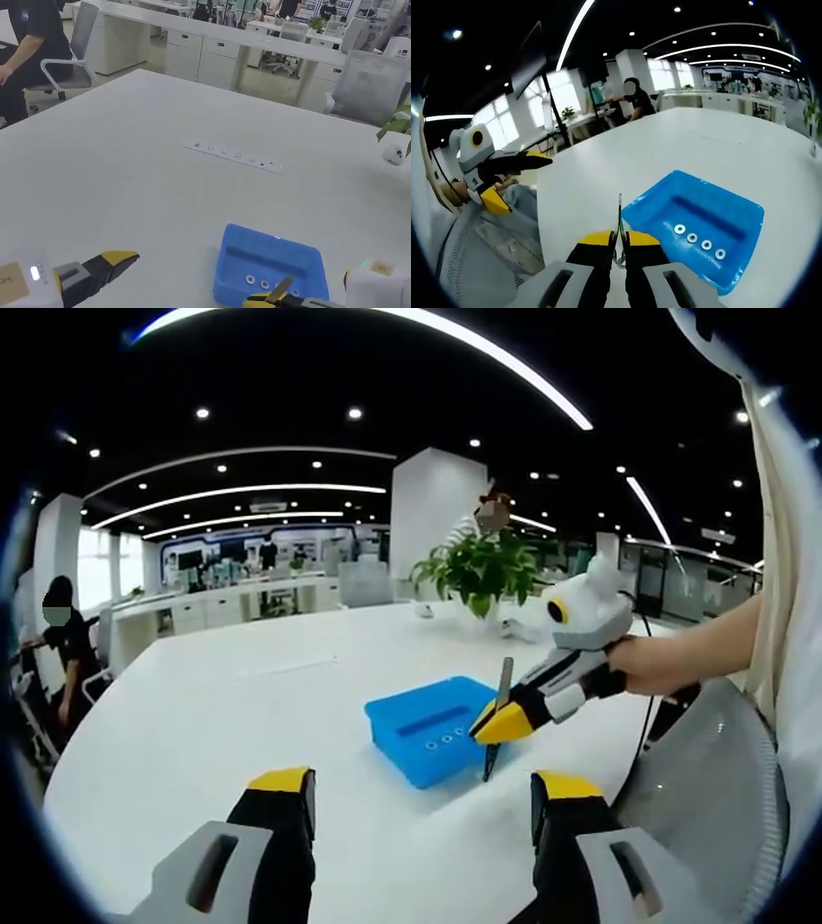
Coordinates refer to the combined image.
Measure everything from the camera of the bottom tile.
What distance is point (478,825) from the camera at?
around 8.2 inches
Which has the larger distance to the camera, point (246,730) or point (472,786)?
point (246,730)
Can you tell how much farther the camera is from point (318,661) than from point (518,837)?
around 15.6 inches
